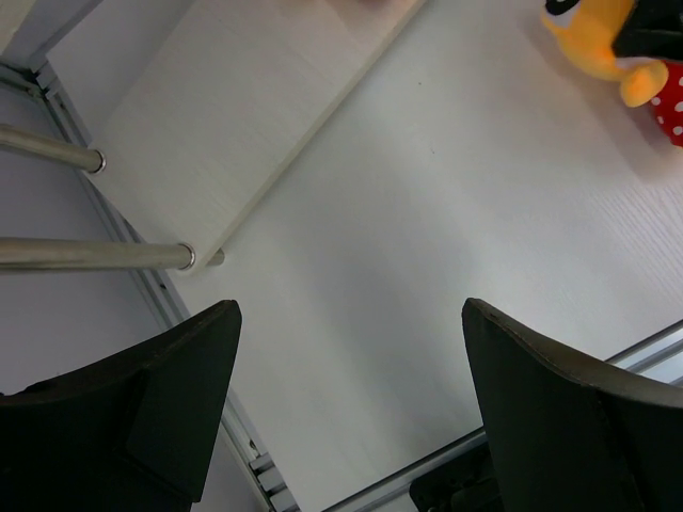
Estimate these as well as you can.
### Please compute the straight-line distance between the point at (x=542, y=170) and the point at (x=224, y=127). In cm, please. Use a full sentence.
The distance separating the point at (x=542, y=170) and the point at (x=224, y=127) is roughly 33.3cm.

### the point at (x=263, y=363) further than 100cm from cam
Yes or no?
no

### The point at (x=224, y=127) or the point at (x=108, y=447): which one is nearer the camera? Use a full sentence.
Between the point at (x=224, y=127) and the point at (x=108, y=447), the one more in the foreground is the point at (x=108, y=447).

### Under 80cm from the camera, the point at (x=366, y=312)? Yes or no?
yes

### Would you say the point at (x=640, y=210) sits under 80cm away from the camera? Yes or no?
yes

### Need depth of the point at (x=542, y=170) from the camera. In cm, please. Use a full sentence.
The photo places the point at (x=542, y=170) at a depth of 42.3cm.

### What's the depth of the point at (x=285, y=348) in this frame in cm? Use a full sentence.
The estimated depth of the point at (x=285, y=348) from the camera is 49.0cm.

